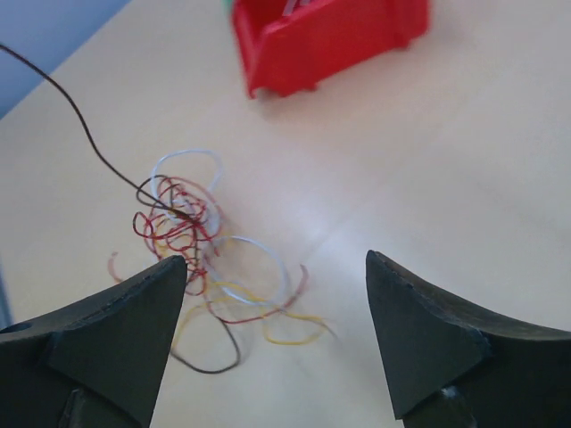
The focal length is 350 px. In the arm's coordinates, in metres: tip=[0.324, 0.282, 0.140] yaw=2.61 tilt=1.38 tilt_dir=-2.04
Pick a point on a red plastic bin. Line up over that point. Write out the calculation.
Red plastic bin: at (292, 51)
Where the gripper would land: (334, 319)
Gap right in the picture ≈ -0.005 m
Gap up in the picture ≈ 0.202 m
Picture right, in the arm's axes = (cos(yaw), sin(yaw)) = (cos(2.61), sin(2.61)) = (-0.862, 0.507)
Picture up, in the arm's axes = (-sin(yaw), cos(yaw)) = (-0.507, -0.862)
Move = gap right · picture right + gap up · picture up = -0.005 · (-0.862, 0.507) + 0.202 · (-0.507, -0.862) = (-0.098, -0.177) m
New position = tip + move = (0.324, 0.282) + (-0.098, -0.177) = (0.226, 0.105) m
Distance to move = √((-0.098)² + (-0.177)²) = 0.202 m
Lined up before moving (within 0.02 m)? 0.202 ≥ 0.02, so no
